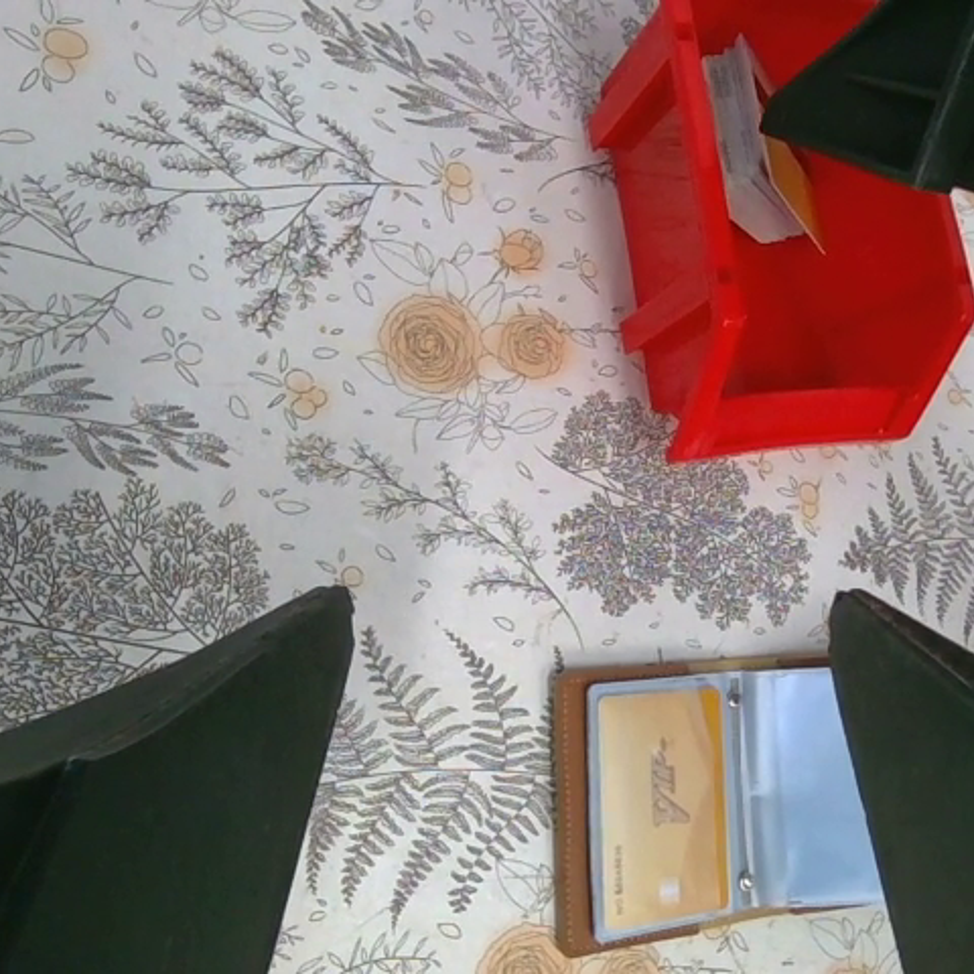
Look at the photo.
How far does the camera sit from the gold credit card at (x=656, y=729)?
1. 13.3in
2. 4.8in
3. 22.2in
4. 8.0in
1
